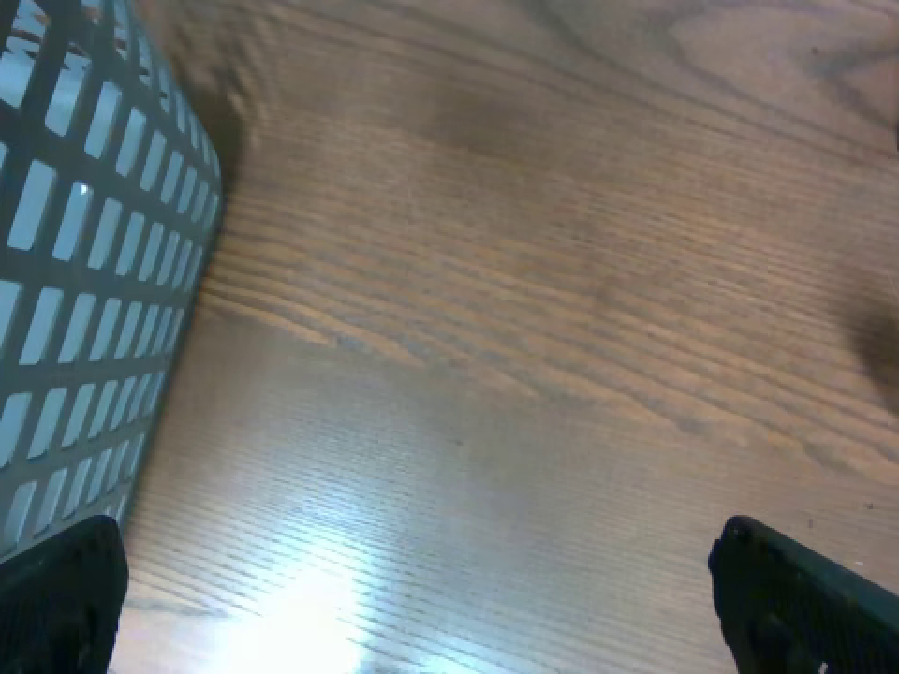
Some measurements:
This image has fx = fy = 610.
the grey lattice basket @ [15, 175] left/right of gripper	left
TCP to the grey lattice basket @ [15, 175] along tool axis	10 centimetres
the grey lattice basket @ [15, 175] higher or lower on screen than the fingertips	higher
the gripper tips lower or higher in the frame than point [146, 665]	higher
